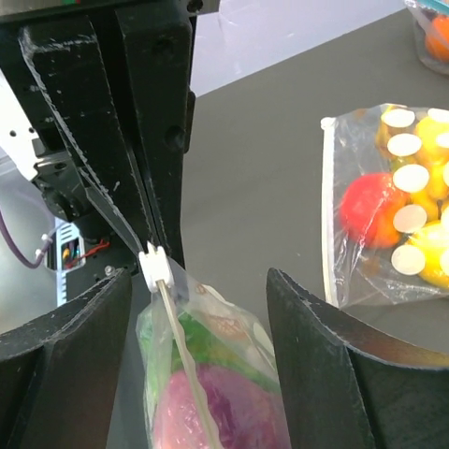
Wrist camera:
Do I correct left or right to get aligned with the bag at 414,177?
right
Tell me the distance from the viewpoint to the bag at 414,177. Round it.
34 cm
